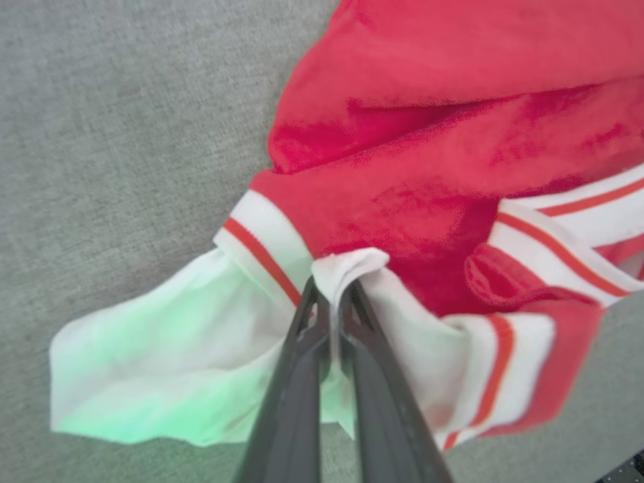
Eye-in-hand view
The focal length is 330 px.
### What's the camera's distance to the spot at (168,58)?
4.8 inches

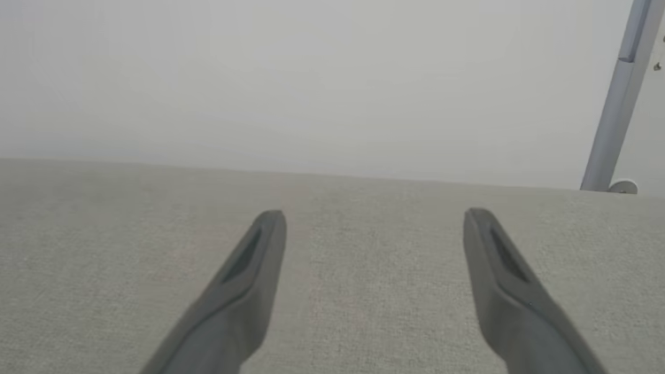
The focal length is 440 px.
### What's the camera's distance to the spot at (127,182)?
18.8 inches

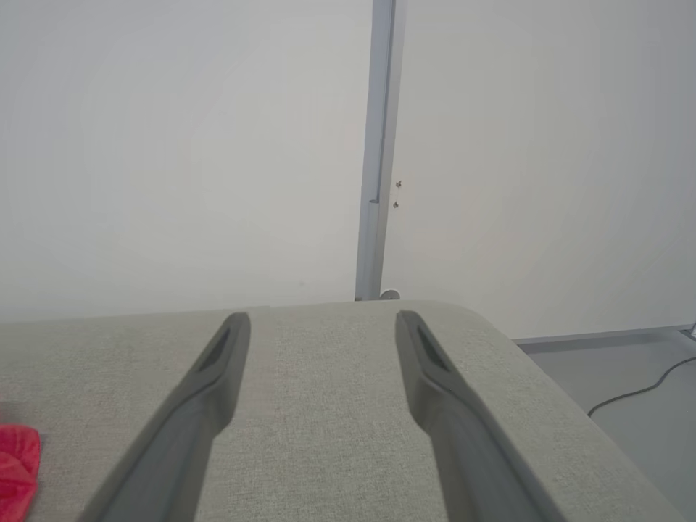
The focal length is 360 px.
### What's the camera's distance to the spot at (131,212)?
20.6 inches

